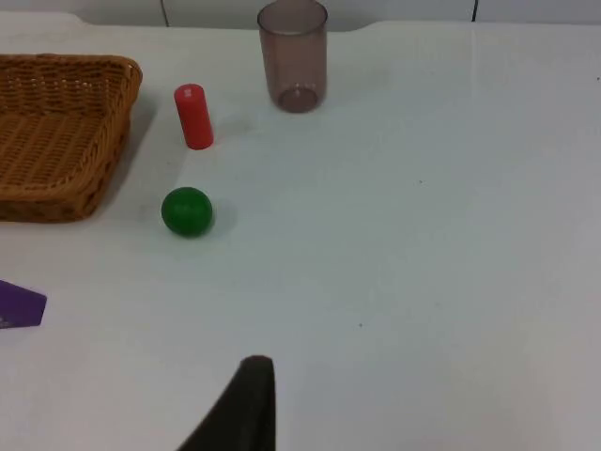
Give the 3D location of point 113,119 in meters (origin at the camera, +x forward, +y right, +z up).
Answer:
(0.527, -0.171, 0.112)

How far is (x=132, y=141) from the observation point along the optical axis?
612mm

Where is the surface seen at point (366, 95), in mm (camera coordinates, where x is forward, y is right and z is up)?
(641, 75, 164)

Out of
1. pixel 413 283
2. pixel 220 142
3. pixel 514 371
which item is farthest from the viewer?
pixel 220 142

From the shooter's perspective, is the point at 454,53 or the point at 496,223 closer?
the point at 496,223

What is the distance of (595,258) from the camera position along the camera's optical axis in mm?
470

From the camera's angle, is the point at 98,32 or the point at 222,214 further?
the point at 98,32

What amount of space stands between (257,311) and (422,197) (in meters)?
0.19

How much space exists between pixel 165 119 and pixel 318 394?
0.37m

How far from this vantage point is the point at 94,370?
42.9cm

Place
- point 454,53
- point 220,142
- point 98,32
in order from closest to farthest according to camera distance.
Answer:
point 220,142, point 454,53, point 98,32

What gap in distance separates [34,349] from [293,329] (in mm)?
200

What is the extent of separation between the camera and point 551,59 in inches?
26.16

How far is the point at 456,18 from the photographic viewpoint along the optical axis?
0.73m

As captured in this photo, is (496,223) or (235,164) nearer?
(496,223)

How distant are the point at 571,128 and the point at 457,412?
34.2 centimetres

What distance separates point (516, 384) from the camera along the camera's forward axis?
0.40 metres

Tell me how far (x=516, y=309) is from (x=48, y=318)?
14.52 inches

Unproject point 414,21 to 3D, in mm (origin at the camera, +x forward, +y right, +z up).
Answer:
(736, 147, 282)

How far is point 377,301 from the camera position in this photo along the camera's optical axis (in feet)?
1.49

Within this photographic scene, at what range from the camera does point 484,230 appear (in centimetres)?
49.7

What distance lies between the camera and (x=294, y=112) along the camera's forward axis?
24.59 inches

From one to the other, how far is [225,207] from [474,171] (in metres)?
0.24
